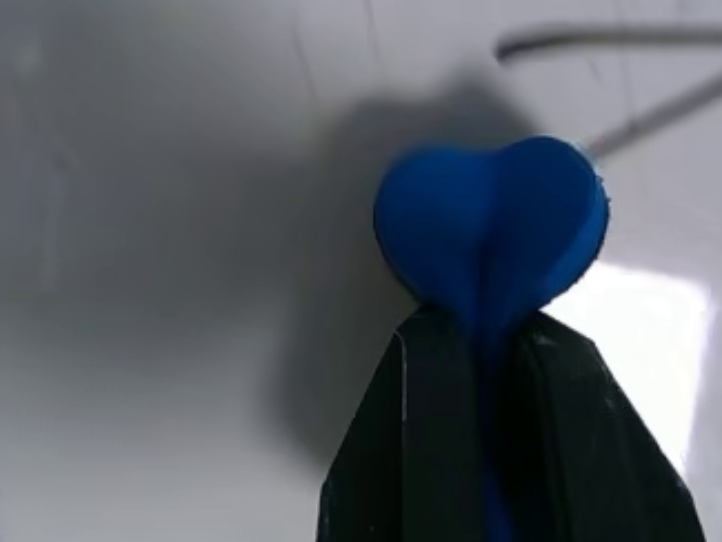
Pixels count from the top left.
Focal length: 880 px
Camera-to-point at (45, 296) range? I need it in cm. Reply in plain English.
Relative to the camera, the point at (45, 296) sits at a depth of 13.3 cm.
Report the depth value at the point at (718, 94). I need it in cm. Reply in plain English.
The camera sees the point at (718, 94) at a depth of 13.7 cm.
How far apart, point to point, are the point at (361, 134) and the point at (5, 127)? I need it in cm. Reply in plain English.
The Euclidean distance from the point at (361, 134) to the point at (5, 127) measures 5.1 cm.
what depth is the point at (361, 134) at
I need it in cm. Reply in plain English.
The range from the camera to the point at (361, 134) is 13.3 cm.
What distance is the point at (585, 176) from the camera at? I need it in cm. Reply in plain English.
The range from the camera to the point at (585, 176) is 11.5 cm.
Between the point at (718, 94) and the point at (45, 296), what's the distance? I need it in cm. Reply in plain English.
Taking depth into account, the point at (718, 94) and the point at (45, 296) are 10.9 cm apart.
